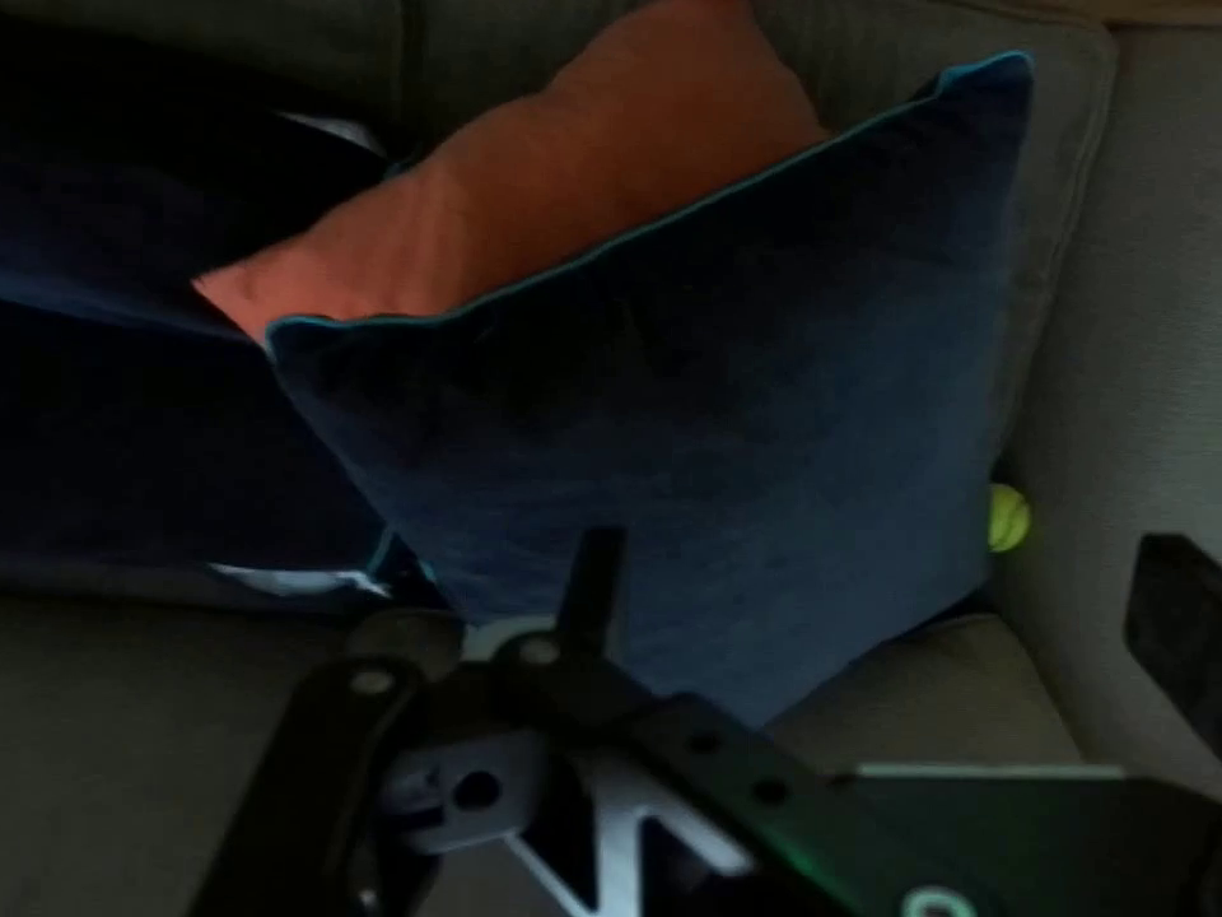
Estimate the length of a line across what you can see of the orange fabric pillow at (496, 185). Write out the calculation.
True size ~ 39.7 cm
Endpoints: (224, 313), (775, 54)
Apparent size = sqrt((775 - 224)**2 + (313 - 54)**2) = 609 px
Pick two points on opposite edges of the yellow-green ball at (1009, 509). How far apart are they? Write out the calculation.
True size ~ 6.0 cm
Endpoints: (1008, 551), (1011, 486)
Apparent size = sqrt((1011 - 1008)**2 + (551 - 486)**2) = 65 px
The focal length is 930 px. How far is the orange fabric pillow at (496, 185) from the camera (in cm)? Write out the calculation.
Distance from the camera = focal length * true size / apparent size = 930 * 39.7 / 609 = 60.6 cm
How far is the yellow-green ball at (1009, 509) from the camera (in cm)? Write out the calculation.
Distance from the camera = focal length * true size / apparent size = 930 * 6.0 / 65 = 85.8 cm
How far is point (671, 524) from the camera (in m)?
0.484
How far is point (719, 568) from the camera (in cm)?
50.4
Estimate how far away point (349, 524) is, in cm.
66.4
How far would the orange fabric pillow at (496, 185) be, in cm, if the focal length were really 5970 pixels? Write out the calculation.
Distance from the camera = focal length * true size / apparent size = 5970 * 39.7 / 609 = 389.2 cm
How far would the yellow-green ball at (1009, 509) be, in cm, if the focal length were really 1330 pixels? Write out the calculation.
Distance from the camera = focal length * true size / apparent size = 1330 * 6.0 / 65 = 122.8 cm
